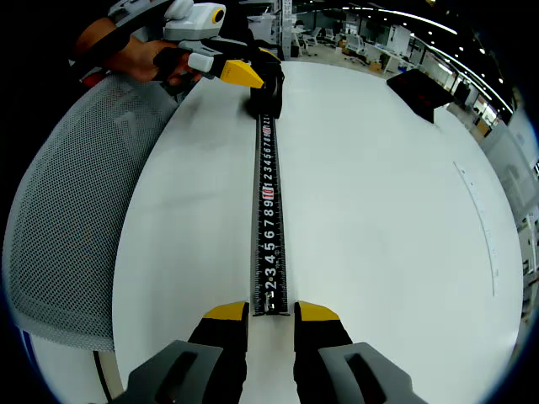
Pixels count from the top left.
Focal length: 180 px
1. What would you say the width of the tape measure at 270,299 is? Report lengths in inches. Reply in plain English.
Somewhere near 0.9 in.
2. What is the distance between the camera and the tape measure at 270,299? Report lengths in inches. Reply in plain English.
It's roughly 4.5 in from the lens.
